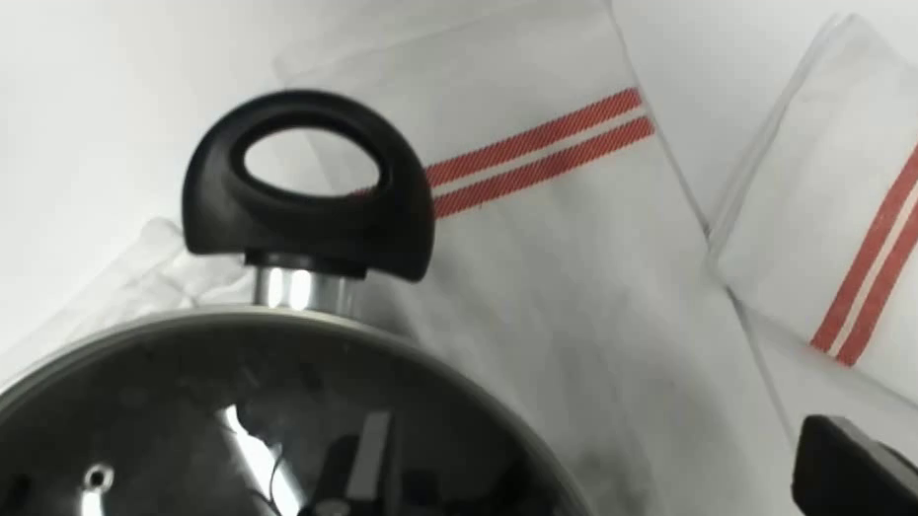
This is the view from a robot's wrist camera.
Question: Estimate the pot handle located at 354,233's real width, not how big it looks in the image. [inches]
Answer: About 3.0 in across.

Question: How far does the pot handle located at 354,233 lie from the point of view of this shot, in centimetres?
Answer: The pot handle located at 354,233 sits about 23.2 cm away.

